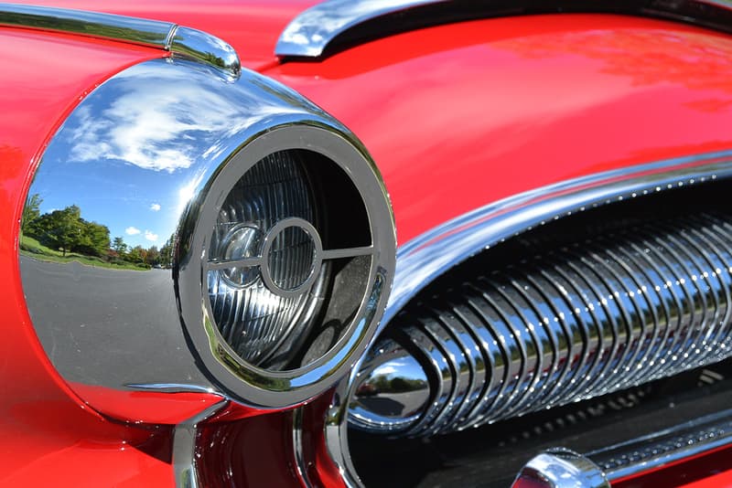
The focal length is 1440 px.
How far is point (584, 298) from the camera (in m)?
1.541
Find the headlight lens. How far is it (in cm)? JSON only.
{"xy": [281, 259], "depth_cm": 120.9}
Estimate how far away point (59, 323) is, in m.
1.105
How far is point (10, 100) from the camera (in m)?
1.162
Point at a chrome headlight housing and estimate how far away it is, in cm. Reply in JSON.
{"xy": [223, 235], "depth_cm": 114.9}
